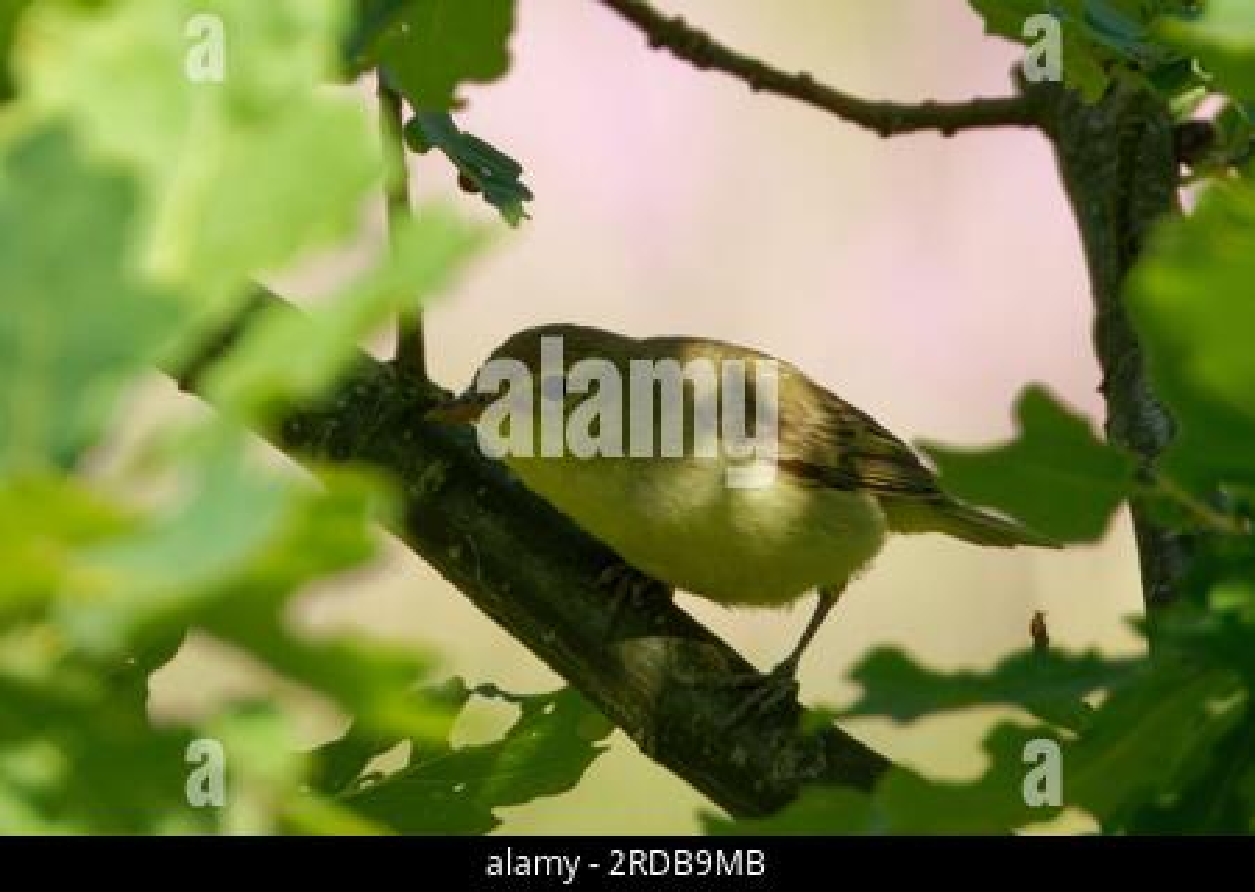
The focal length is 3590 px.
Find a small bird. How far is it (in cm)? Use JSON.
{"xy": [695, 486], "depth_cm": 67.0}
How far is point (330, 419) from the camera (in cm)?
47.6
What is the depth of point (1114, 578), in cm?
81.3
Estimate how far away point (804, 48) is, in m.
0.883
